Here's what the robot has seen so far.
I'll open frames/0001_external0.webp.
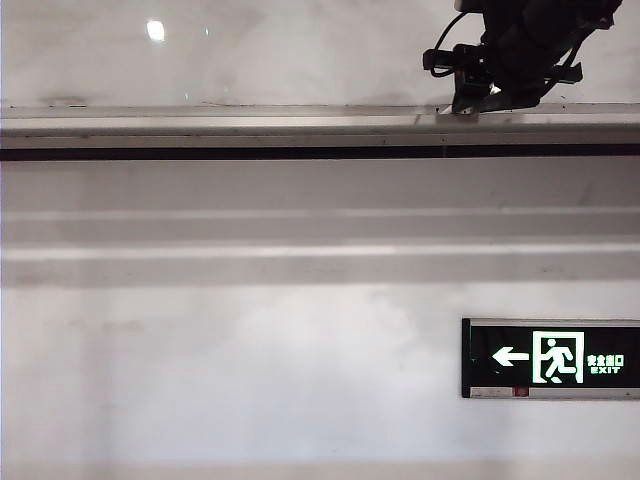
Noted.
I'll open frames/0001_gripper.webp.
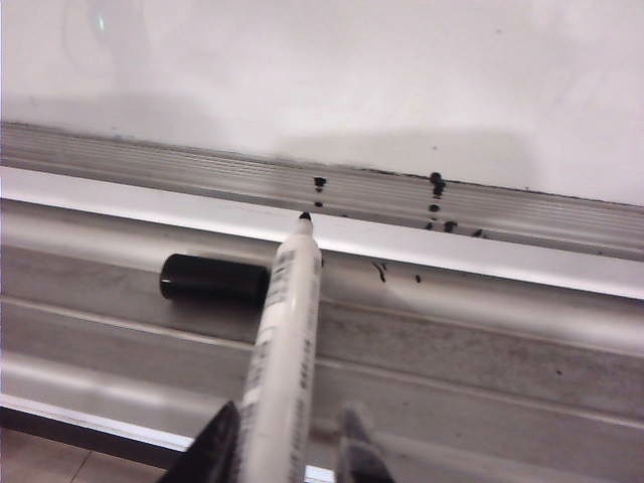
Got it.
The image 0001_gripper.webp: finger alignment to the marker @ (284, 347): 0.0 cm left, then 1.2 cm up
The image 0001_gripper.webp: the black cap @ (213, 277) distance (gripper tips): 6.4 cm
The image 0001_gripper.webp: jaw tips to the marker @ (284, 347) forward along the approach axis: 0.8 cm
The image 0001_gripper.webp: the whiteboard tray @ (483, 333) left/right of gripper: right
